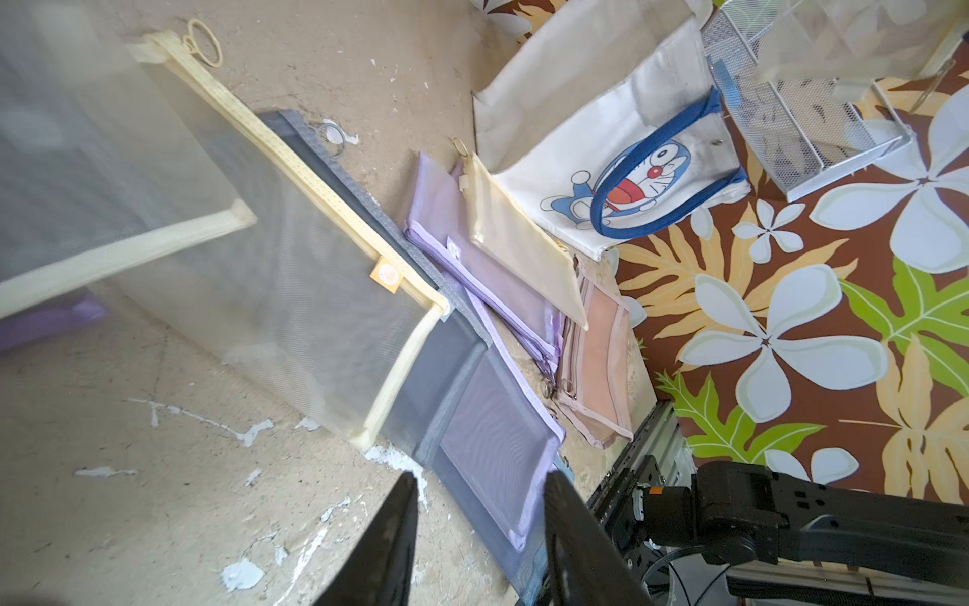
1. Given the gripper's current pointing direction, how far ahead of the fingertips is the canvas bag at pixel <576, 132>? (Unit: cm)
33.4 cm
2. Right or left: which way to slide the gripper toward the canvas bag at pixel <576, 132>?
Right
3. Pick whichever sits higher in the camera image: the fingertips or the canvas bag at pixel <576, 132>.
The canvas bag at pixel <576, 132>
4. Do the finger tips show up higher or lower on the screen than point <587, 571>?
Higher
